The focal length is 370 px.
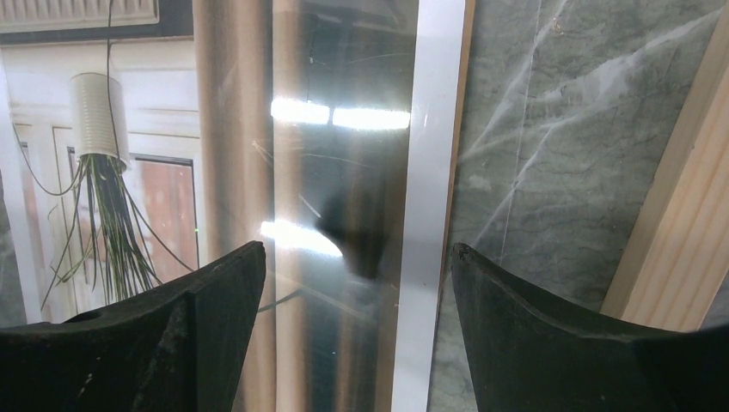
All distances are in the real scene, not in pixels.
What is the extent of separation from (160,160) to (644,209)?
22.3cm

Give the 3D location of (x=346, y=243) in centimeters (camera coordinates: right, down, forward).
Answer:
(-1.2, 1.8, 17.1)

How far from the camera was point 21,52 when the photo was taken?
23.3 centimetres

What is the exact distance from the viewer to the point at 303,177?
0.565 ft

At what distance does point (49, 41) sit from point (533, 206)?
284 mm

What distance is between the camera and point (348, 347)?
0.594ft

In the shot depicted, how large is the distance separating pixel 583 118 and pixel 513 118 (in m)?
0.023

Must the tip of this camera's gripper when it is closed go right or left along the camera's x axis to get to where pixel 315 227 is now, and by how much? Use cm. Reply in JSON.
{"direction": "left", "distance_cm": 2.1}

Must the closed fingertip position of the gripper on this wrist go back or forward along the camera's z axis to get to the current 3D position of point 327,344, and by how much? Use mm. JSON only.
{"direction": "forward", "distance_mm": 36}

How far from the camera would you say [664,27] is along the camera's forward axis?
0.119 meters

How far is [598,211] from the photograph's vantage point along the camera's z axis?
135 millimetres

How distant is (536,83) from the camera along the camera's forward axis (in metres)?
0.135

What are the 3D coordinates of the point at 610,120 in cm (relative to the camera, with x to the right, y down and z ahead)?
(8.3, -2.9, 12.9)

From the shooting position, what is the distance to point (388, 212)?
161 millimetres

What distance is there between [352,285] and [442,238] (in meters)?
0.049

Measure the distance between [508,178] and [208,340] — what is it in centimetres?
11.6

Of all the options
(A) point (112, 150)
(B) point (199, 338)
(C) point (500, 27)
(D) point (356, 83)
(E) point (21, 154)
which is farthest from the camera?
(E) point (21, 154)

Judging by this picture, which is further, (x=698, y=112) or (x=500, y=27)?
(x=500, y=27)

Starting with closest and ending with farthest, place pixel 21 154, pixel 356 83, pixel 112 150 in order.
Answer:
pixel 356 83 < pixel 112 150 < pixel 21 154

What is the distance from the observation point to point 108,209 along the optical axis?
225 mm

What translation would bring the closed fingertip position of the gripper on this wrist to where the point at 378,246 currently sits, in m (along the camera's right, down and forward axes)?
(0.009, 0.000, 0.016)

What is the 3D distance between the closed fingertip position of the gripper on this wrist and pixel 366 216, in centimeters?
2.1

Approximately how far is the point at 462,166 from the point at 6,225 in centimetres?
33.3

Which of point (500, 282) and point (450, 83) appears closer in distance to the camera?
point (500, 282)

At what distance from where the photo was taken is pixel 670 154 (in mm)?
120

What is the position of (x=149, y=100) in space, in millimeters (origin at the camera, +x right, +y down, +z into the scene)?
(-119, -55, 198)

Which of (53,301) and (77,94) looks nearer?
(77,94)
